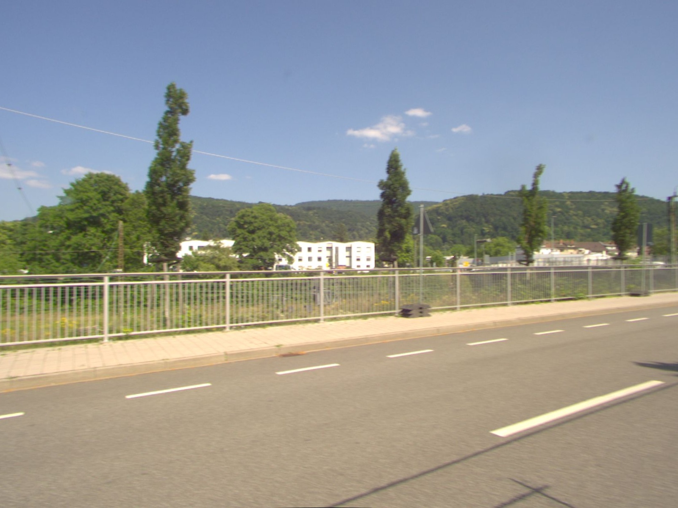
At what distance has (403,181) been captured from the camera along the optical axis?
13830 millimetres

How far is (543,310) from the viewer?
516 inches

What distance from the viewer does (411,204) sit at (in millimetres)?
14148

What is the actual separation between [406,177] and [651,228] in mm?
11757

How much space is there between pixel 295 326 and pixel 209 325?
2.17 metres

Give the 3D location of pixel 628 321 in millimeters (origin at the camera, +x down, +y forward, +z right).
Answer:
(1759, 11600, 7881)

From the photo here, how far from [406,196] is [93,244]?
260 ft

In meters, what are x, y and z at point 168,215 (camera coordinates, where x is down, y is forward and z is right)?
(-0.91, 10.03, -4.17)

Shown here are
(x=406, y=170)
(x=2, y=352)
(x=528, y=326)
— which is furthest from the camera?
(x=406, y=170)

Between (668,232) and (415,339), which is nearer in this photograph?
(415,339)

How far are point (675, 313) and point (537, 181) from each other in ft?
21.8

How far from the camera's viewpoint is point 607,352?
721cm

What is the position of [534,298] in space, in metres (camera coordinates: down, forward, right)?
(1.54, 15.22, 7.03)

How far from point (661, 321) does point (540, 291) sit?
427cm

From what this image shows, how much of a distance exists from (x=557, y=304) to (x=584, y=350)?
8.59 metres

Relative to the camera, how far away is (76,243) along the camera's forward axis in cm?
7146

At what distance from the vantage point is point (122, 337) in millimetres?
8611

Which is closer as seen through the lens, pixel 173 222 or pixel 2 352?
pixel 2 352

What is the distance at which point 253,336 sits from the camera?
8.59 m

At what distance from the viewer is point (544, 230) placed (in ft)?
56.8

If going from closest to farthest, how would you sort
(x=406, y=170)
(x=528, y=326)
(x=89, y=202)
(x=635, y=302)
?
(x=528, y=326), (x=406, y=170), (x=635, y=302), (x=89, y=202)

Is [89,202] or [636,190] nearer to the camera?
[636,190]

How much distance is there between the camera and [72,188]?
76641 millimetres
